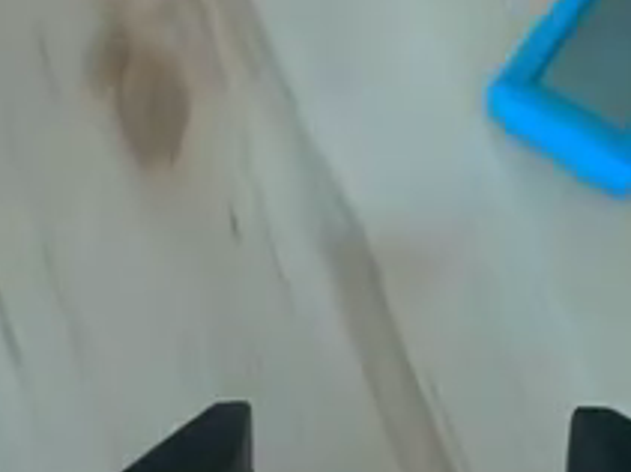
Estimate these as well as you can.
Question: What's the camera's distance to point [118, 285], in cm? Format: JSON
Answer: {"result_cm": 22}

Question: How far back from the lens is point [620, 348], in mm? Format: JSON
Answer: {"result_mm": 200}

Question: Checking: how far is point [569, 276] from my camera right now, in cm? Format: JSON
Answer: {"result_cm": 20}

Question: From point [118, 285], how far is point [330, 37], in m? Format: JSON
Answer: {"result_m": 0.07}

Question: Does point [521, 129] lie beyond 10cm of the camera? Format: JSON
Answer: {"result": true}

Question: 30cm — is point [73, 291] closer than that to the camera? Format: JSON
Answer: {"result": true}

